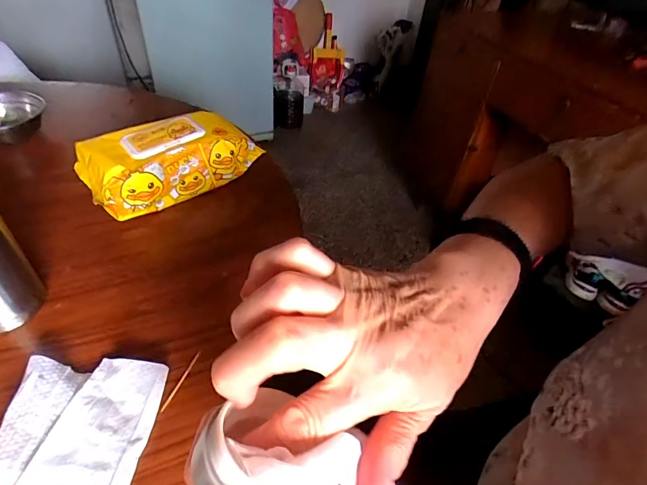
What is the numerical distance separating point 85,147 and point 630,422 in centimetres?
59.1

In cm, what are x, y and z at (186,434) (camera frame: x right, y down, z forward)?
(-10.8, 15.2, 30.6)

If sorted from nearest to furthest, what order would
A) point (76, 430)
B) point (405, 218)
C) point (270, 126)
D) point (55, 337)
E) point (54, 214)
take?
point (76, 430) < point (55, 337) < point (54, 214) < point (405, 218) < point (270, 126)

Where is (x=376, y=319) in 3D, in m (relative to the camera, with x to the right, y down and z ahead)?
(0.026, 0.039, 0.193)

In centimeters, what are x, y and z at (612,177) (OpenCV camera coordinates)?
(22.7, -5.1, 30.6)

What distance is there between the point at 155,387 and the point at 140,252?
17.6 centimetres

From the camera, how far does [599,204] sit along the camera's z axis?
1.023 feet

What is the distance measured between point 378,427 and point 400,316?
0.054 metres

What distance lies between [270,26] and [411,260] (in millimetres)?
1223

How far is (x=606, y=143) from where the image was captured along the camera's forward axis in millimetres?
325

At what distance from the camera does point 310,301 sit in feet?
0.593

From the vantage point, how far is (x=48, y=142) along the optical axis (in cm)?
62.3

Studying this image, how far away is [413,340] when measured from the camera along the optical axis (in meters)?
0.195

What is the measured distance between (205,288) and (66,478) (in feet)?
0.621

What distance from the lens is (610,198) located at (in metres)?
0.306

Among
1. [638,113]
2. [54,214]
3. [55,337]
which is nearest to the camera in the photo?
[55,337]

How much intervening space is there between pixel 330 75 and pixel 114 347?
2482mm

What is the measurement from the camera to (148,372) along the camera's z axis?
0.328 m

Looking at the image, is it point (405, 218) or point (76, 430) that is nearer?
point (76, 430)

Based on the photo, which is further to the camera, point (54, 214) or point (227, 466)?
point (54, 214)

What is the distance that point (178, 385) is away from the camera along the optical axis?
335 mm

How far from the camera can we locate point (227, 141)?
50.4 cm

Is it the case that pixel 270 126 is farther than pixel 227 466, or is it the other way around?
pixel 270 126
